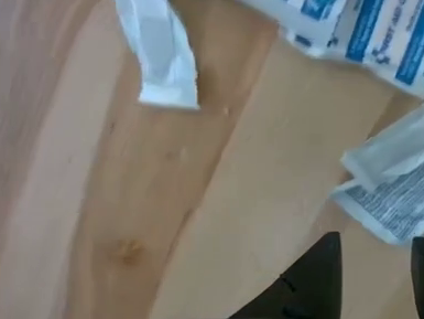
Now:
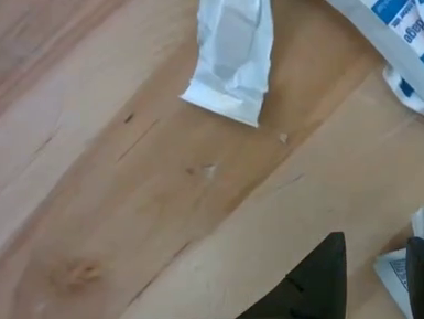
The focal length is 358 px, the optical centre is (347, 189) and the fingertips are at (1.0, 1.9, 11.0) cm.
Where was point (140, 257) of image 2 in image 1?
[160, 229]
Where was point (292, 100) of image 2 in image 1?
[222, 77]
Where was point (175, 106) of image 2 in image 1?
[139, 108]
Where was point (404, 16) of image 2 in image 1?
out of view
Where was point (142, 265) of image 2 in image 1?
[164, 235]
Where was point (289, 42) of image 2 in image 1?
[202, 28]
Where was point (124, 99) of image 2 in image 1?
[105, 111]
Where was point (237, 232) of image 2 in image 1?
[219, 196]
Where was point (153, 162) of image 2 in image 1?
[141, 156]
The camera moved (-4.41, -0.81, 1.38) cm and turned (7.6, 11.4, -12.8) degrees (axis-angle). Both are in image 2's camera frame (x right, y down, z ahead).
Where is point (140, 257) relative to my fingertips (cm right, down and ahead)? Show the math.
Same point in image 1: (160, 229)
Lens distortion: small
With the camera's turn undone = (160, 229) rotated by (-7.6, -11.4, 12.8) degrees = (42, 228)
Disparity in x = 42 - 140 = -98 px
Pixels from centre = 42 - 347 = -305 px
Depth = (focal length * move right - pixels from centre * move ahead) / disparity = (358 * (-4.41) - (-305) * 1.38) / (-98) = (-1578.78 - (-420.9)) / (-98) = -1157.88 / (-98) = 11.8 cm
Right of the camera = (x - centre x) * depth / focal length = (140 - 347) * 11.8 / 358 = -6.8 cm
Down from the camera = (y - centre y) * depth / focal length = (257 - 189) * 11.8 / 358 = 2.2 cm
Offset = (right, down, depth) - fingertips = (-6.8, 2.2, 11.8) - (1.0, 1.9, 11.0) = (-7.8, 0.3, 0.8) cm
Is that point where the fingertips would close? no
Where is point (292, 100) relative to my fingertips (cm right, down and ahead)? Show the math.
Same point in image 1: (222, 77)
Lens distortion: small
With the camera's turn undone = (222, 77) rotated by (-7.6, -11.4, 12.8) degrees = (168, 86)
Disparity in x = 168 - 292 = -124 px
Pixels from centre = 168 - 347 = -179 px
Depth = (focal length * move right - pixels from centre * move ahead) / disparity = (358 * (-4.41) - (-179) * 1.38) / (-124) = (-1578.78 - (-247.02)) / (-124) = -1331.76 / (-124) = 10.7 cm
Right of the camera = (x - centre x) * depth / focal length = (292 - 347) * 10.7 / 358 = -1.6 cm
Down from the camera = (y - centre y) * depth / focal length = (100 - 189) * 10.7 / 358 = -2.7 cm
Offset = (right, down, depth) - fingertips = (-1.6, -2.7, 10.7) - (1.0, 1.9, 11.0) = (-2.6, -4.6, -0.3) cm
Is that point where the fingertips would close? no
